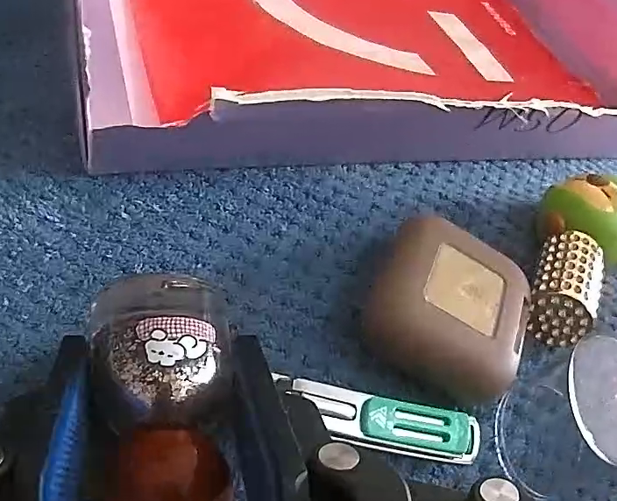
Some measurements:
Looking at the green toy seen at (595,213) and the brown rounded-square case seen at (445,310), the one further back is the green toy.
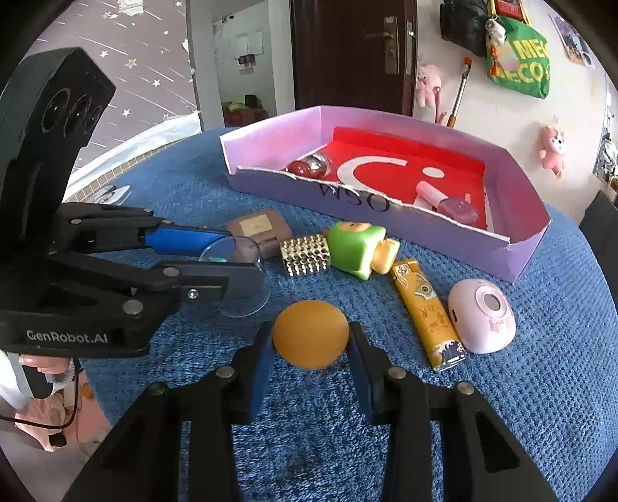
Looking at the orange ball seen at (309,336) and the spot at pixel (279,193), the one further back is the spot at pixel (279,193).
